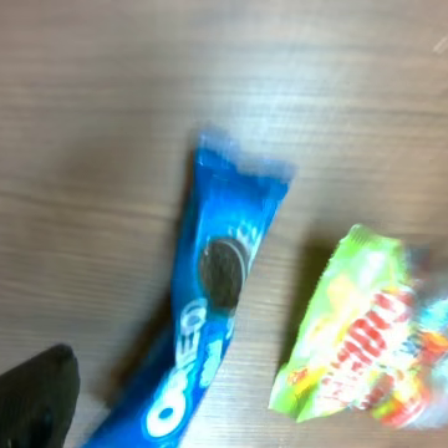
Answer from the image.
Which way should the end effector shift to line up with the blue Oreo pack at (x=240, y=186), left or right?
Left

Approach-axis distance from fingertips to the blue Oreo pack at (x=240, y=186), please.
Around 0.137 meters

